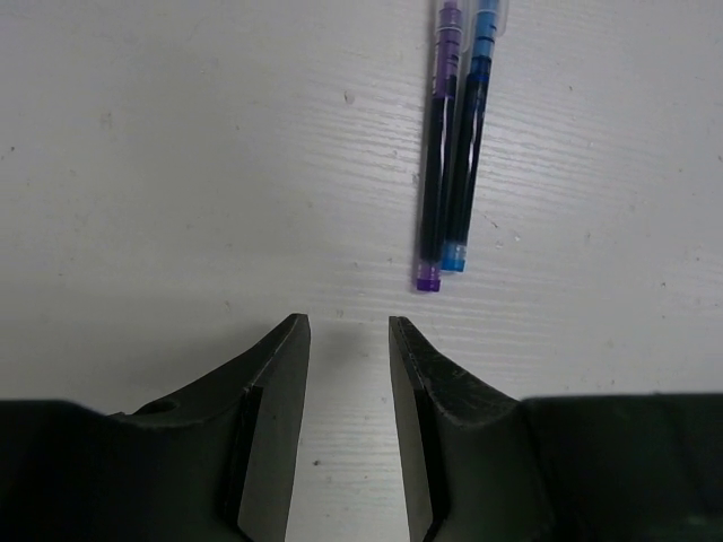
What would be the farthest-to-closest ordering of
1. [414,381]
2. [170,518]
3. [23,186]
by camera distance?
[23,186], [414,381], [170,518]

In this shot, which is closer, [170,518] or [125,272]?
[170,518]

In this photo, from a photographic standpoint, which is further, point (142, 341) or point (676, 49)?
point (676, 49)

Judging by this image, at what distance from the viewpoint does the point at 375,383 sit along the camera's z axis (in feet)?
0.594

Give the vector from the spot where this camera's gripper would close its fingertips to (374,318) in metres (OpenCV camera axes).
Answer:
(0.010, 0.001, 0.030)

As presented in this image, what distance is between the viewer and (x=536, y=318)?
0.626 ft

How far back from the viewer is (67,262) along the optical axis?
159 mm

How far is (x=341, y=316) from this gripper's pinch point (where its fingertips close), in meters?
0.028

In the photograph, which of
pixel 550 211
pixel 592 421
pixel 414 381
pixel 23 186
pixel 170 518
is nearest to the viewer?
pixel 592 421

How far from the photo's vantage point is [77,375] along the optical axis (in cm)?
16.2

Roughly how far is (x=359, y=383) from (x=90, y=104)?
0.144 meters

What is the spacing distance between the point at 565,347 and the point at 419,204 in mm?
91

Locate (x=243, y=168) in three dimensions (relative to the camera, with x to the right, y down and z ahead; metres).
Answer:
(-0.046, -0.041, 0.167)

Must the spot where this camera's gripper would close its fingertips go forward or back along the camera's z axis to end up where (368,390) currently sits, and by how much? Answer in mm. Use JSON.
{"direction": "forward", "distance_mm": 31}

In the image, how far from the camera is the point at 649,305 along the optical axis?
7.86 inches

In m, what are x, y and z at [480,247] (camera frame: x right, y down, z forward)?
(0.048, -0.012, 0.185)

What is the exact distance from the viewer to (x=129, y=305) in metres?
0.163

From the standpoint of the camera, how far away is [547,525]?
32mm

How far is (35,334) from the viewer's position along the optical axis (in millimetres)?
159

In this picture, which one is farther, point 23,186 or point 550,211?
point 550,211

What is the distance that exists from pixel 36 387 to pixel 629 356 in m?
0.244

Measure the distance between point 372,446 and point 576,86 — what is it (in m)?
0.175

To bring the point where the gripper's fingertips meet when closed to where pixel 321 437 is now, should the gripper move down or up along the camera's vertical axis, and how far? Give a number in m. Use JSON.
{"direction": "down", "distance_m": 0.049}

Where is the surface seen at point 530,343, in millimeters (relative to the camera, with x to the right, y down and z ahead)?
(72, 29, 191)

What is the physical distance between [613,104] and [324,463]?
19.6 cm

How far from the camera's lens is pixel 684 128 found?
19.6cm

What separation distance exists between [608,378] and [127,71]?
0.234 meters
